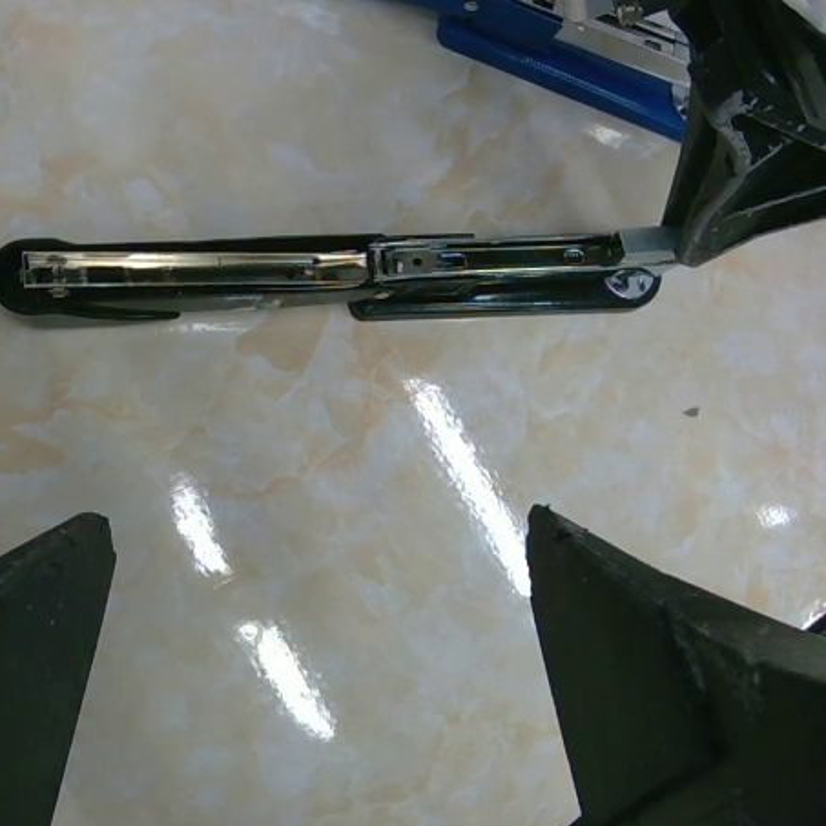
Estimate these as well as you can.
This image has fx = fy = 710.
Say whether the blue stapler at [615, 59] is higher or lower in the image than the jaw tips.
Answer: higher
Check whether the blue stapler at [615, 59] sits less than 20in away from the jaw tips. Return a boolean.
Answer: true
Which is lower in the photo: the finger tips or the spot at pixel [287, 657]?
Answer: the spot at pixel [287, 657]
